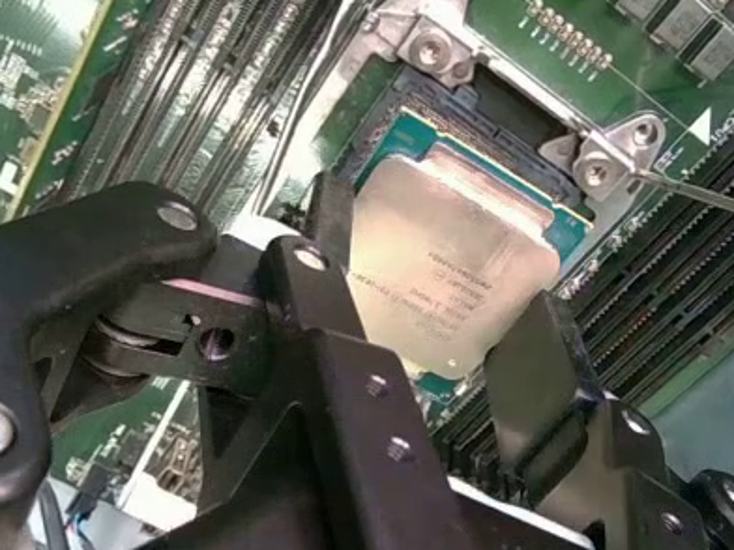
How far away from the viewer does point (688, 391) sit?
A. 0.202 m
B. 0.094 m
A

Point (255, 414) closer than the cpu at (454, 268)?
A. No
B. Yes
B

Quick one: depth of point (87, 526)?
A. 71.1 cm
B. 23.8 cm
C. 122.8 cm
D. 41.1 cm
B

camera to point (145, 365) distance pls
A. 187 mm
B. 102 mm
B

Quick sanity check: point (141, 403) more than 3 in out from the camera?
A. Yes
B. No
A

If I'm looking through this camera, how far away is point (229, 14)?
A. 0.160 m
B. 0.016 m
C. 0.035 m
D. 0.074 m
A

